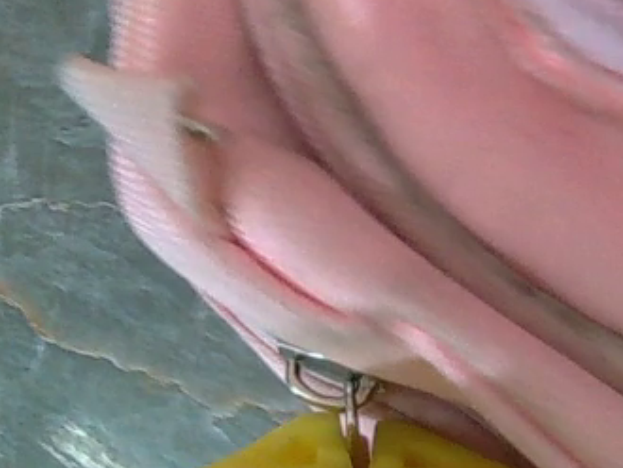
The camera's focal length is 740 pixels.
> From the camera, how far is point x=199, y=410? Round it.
About 15 cm
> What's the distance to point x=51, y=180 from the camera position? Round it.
About 17 cm
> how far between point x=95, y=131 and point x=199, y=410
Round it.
About 6 cm
